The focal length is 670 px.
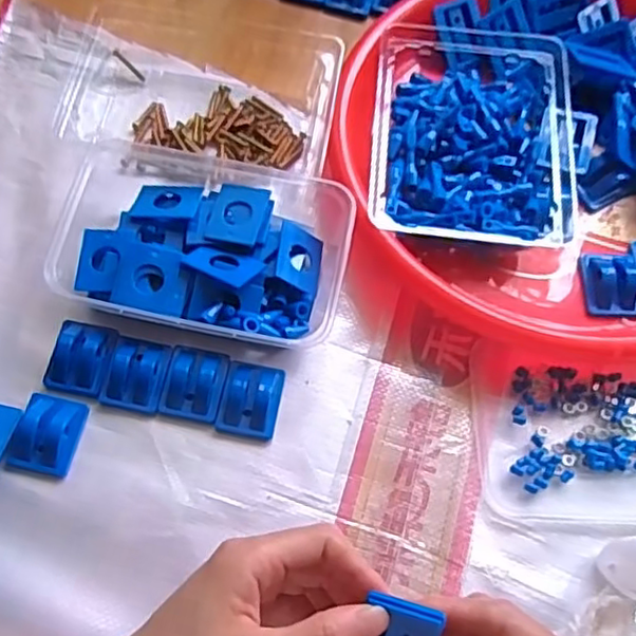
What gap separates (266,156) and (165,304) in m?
0.14

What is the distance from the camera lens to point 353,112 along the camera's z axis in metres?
0.46

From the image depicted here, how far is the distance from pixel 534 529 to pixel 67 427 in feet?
0.87

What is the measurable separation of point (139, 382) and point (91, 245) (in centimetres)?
9.0

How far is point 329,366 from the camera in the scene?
405 millimetres

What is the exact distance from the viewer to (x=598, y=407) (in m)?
0.40

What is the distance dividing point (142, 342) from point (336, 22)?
295 mm

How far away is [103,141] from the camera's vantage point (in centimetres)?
46.9

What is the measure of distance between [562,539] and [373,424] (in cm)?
12.2

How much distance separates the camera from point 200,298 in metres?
0.39

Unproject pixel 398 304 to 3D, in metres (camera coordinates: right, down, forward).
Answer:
(0.048, -0.003, 0.431)

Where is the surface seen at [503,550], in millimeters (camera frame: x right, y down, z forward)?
(101, 130, 357)

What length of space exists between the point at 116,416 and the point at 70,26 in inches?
12.06

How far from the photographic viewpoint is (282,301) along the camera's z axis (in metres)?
0.41

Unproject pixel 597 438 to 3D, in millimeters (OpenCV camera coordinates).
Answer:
(158, 73, 389)

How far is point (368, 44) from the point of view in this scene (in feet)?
1.60

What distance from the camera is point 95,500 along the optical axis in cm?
34.6

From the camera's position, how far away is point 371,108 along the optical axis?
18.05 inches
